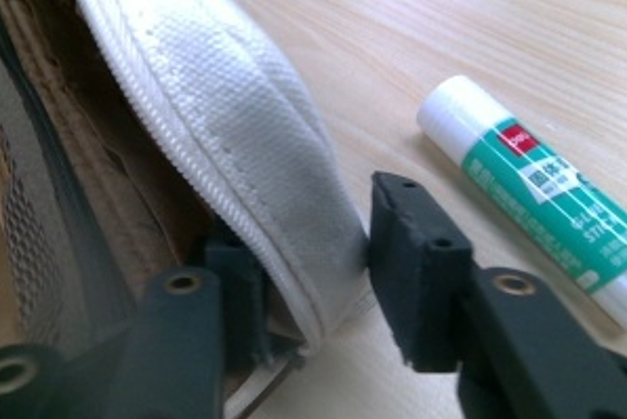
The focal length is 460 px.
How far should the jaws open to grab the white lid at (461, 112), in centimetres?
2.5
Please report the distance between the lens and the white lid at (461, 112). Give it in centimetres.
16.4
